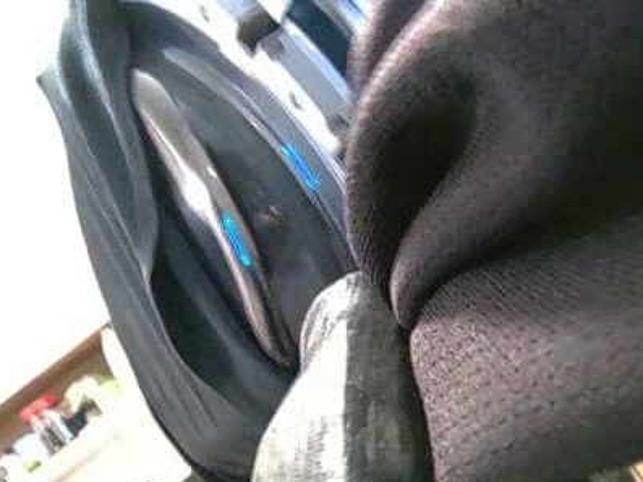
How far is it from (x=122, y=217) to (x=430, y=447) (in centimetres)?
36.0

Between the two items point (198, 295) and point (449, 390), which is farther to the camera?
point (198, 295)

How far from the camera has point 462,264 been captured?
2.42 inches

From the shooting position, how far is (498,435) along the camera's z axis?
55 millimetres

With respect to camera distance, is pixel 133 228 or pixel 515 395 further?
pixel 133 228

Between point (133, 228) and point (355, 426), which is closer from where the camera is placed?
point (355, 426)

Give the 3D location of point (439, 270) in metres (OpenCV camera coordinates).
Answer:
(0.011, 0.003, 0.063)

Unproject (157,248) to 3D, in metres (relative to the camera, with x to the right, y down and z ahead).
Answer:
(-0.092, 0.005, 0.388)

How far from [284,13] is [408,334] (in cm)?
28.1

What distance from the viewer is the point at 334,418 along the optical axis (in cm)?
6.1

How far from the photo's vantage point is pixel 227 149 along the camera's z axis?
36.9 cm

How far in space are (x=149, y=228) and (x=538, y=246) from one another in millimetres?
348

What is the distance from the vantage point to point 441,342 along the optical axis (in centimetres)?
6.0

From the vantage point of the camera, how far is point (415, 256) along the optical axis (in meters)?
0.07

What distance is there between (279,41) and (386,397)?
28.7 centimetres

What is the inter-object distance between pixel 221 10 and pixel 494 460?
321 mm

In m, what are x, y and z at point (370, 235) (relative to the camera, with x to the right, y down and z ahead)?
(0.005, -0.001, 0.071)

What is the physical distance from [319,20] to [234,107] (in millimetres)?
70

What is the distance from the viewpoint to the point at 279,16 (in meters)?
0.32

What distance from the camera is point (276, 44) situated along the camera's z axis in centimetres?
32.8

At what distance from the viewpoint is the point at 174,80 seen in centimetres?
37.5
